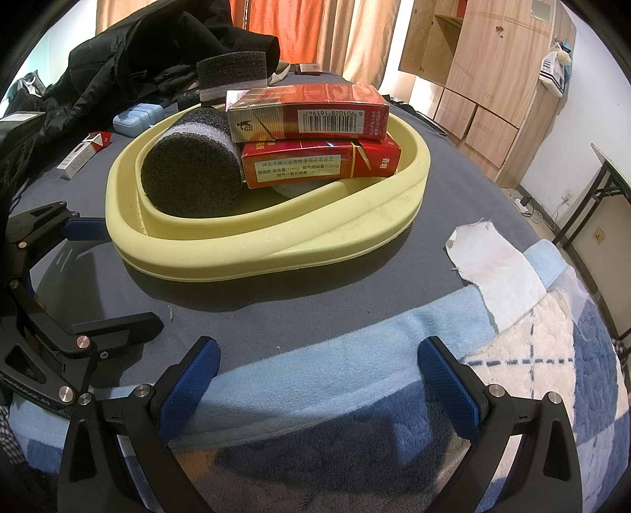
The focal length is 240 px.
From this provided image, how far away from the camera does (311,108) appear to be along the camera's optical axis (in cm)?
12.6

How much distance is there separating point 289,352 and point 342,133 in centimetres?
13.7

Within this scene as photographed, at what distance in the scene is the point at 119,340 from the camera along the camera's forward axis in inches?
3.61

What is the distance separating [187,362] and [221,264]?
0.156 ft

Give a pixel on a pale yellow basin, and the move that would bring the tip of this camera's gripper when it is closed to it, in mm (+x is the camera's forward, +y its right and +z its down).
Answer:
(252, 261), offset (-19, -32, -38)

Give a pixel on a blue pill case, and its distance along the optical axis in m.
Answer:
(137,117), 0.251 m

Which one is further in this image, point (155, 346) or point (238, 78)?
point (238, 78)

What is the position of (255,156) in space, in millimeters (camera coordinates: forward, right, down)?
(135, -38, -65)

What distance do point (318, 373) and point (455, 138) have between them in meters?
1.866

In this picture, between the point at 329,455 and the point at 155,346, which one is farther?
the point at 155,346

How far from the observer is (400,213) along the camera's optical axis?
0.135 metres

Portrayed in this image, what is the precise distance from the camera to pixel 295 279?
0.154m

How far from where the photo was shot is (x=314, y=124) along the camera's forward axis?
136mm

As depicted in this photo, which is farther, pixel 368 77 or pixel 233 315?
pixel 368 77

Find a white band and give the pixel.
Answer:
[198, 129]

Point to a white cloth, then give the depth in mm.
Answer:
(497, 268), 162 mm

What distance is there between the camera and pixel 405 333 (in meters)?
0.132

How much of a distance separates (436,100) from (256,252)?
197.4cm

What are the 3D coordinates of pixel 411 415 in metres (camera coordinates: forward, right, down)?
(0.101, 0.048, 0.078)

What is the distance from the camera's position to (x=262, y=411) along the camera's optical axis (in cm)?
9.9

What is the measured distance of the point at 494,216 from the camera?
0.659 feet
